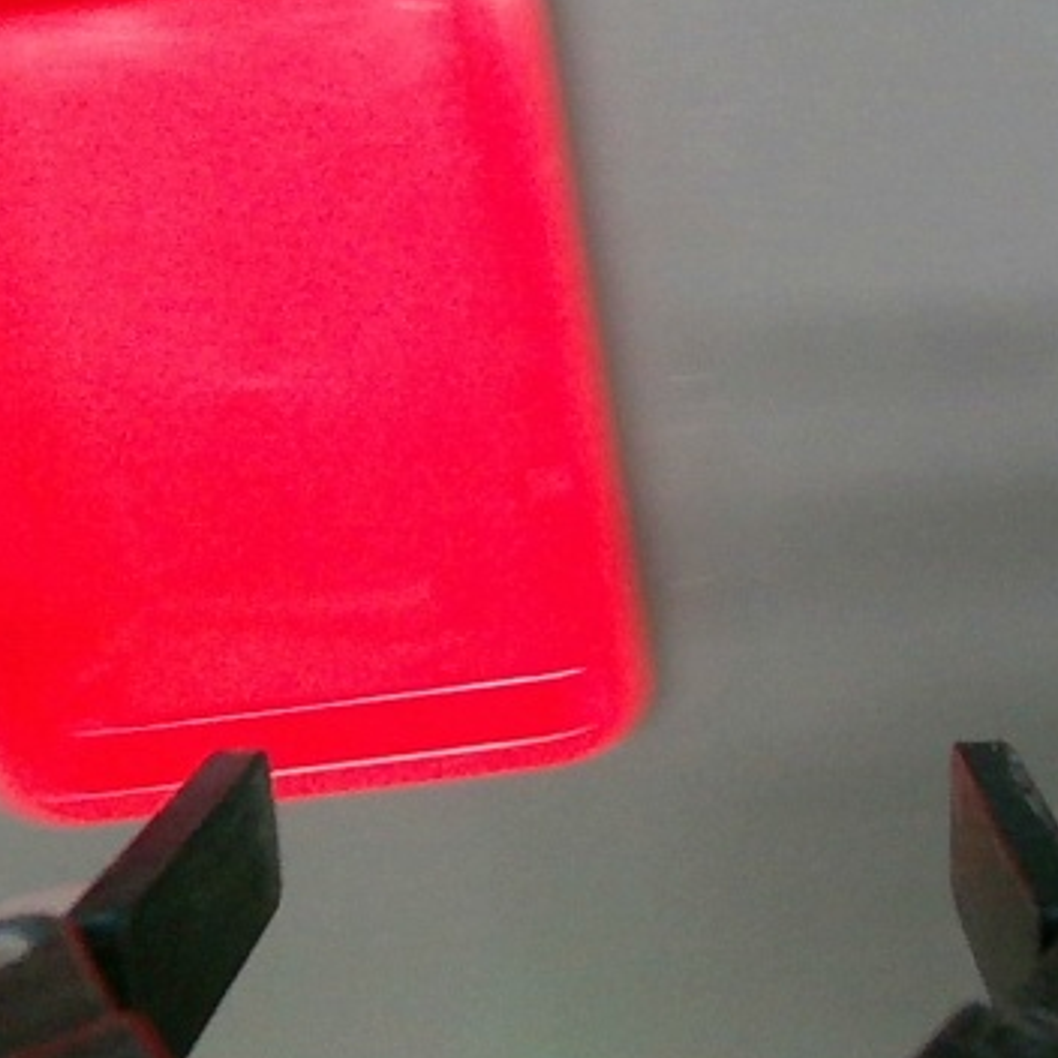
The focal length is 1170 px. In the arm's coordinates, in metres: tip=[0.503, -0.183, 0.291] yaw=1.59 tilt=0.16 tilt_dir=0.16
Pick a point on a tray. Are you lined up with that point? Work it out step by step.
Tray: pixel (578, 401)
Spot straight below the gripper: (645, 356)
Error right in the picture ≈ -0.024 m
Error up in the picture ≈ -0.011 m
Picture right, in the arm's axes = (cos(yaw), sin(yaw)) = (cos(1.59), sin(1.59)) = (-0.019, 1.000)
Picture up, in the arm's axes = (-sin(yaw), cos(yaw)) = (-1.000, -0.019)
Move = error right × picture right + error up × picture up = -0.024 × (-0.019, 1.000) + (-0.011) × (-1.000, -0.019) = (0.011, -0.024) m
Target = tip + move = (0.503, -0.183) + (0.011, -0.024) = (0.514, -0.207) m
Distance to move = √(0.011² + (-0.024)²) = 0.026 m
Lined up (within 0.02 m)? 0.026 ≥ 0.02, so no
